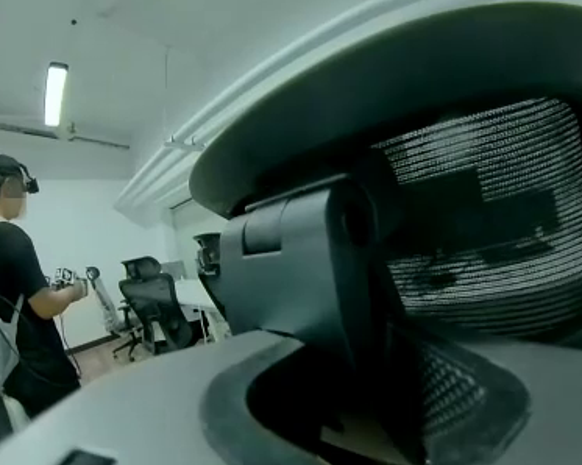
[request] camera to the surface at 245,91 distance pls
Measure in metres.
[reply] 1.353 m
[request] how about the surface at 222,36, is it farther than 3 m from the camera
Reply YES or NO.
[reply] NO
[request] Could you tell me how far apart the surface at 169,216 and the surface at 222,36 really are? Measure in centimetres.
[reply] 267.7 cm
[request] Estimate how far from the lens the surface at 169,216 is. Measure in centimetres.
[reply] 371.5 cm
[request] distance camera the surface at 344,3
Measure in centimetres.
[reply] 125.0 cm
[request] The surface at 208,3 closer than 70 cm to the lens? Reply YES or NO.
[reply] NO
